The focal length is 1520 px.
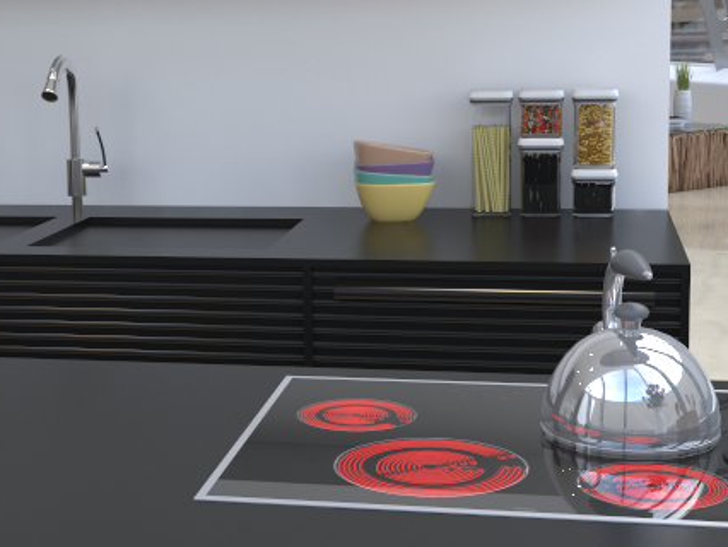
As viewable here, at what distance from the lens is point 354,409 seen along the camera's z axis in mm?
2064

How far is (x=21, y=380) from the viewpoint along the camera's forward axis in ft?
7.32

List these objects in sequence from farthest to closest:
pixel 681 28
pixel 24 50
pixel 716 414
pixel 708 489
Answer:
pixel 681 28
pixel 24 50
pixel 716 414
pixel 708 489

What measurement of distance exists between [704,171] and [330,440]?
944 centimetres

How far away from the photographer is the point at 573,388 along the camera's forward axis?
1.91 metres

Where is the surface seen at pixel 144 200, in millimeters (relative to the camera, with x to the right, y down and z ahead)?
(-604, -200, 4131)

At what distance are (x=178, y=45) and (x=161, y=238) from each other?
2.13 ft

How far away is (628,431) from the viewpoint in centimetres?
186

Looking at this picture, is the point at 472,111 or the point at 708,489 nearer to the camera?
the point at 708,489

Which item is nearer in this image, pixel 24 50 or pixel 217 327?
pixel 217 327

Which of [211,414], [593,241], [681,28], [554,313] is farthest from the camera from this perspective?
[681,28]

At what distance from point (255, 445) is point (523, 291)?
139cm

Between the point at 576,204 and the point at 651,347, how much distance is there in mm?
1938

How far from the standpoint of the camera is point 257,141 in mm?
4060

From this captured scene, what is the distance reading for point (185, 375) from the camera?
2258mm

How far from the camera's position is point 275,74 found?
4020mm

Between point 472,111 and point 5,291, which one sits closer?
point 5,291

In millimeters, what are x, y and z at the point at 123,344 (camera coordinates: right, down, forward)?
(-537, 159, 3364)

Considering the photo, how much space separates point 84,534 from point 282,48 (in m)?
2.57

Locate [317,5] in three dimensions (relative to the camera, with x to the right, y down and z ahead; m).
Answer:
(-0.12, -0.70, 3.97)

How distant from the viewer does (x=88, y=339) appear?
3366 mm

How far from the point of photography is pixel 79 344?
11.1 ft

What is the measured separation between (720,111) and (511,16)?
30.3 ft
